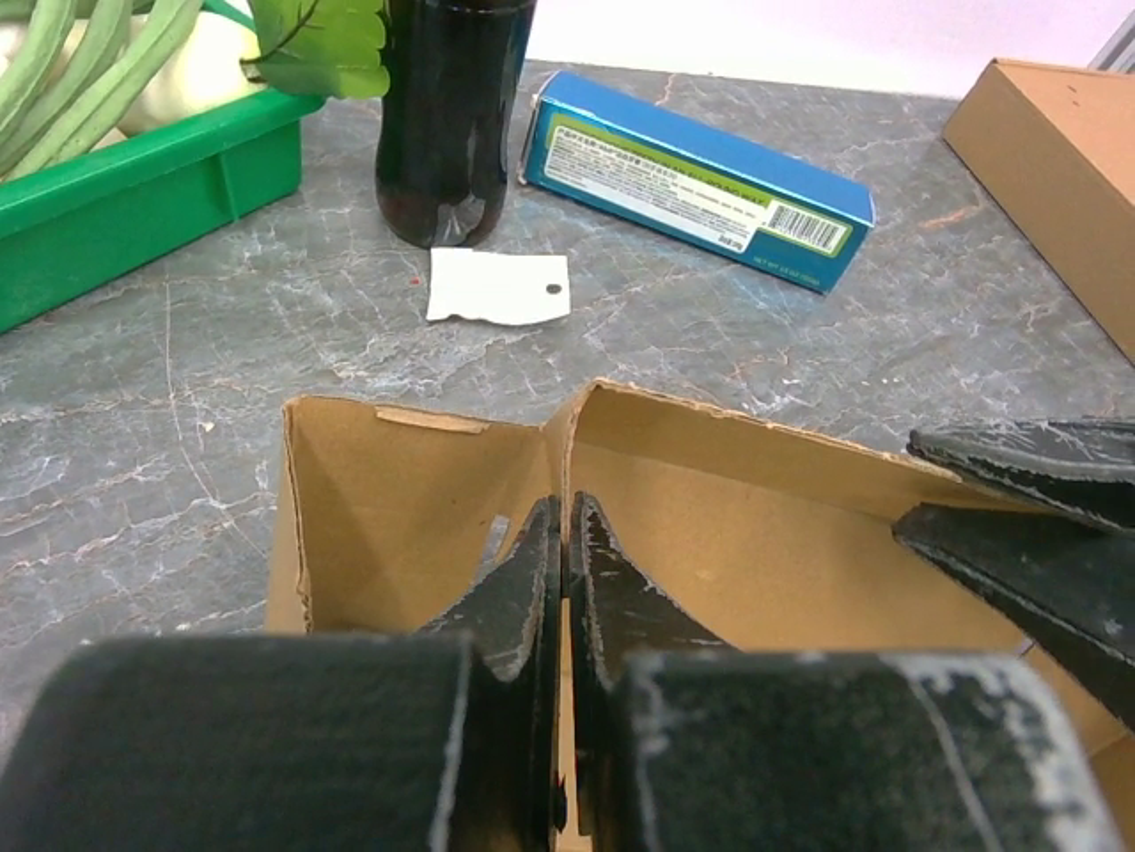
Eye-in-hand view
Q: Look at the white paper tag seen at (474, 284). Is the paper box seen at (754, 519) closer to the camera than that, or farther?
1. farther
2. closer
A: 2.
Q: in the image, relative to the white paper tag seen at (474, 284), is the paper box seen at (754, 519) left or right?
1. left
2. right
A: 2.
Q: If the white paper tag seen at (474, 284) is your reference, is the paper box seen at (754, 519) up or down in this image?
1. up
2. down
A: 2.
